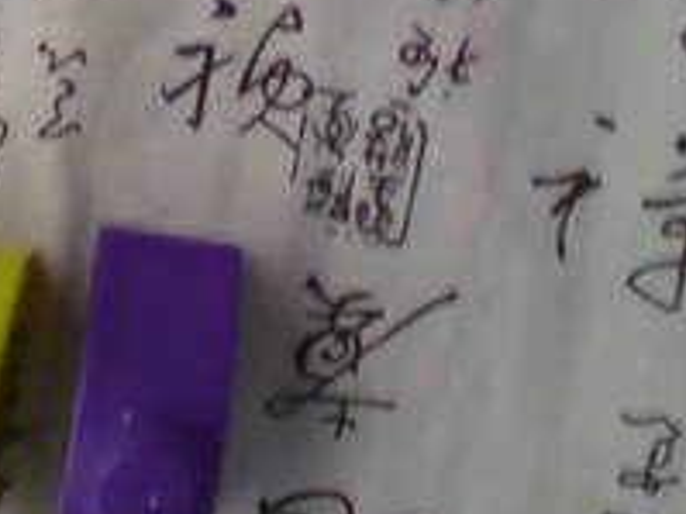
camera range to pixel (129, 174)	33.9 centimetres.
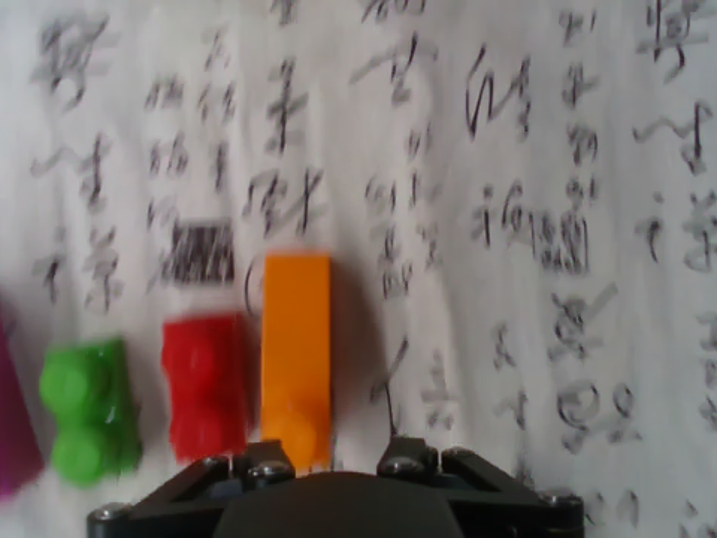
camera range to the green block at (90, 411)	30.6 centimetres.
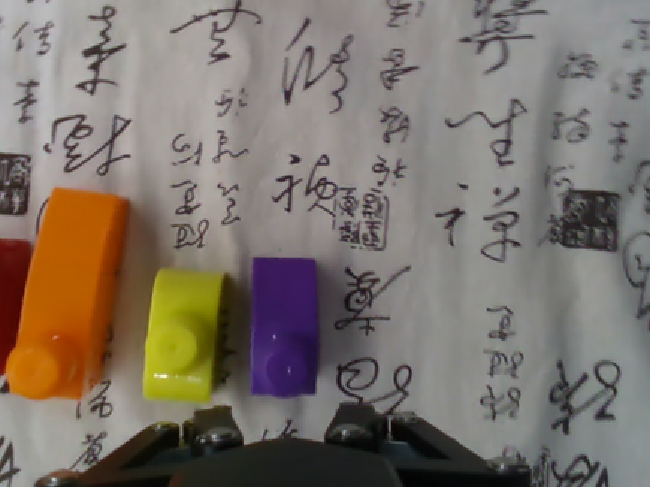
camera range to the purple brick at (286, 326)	30.6 centimetres.
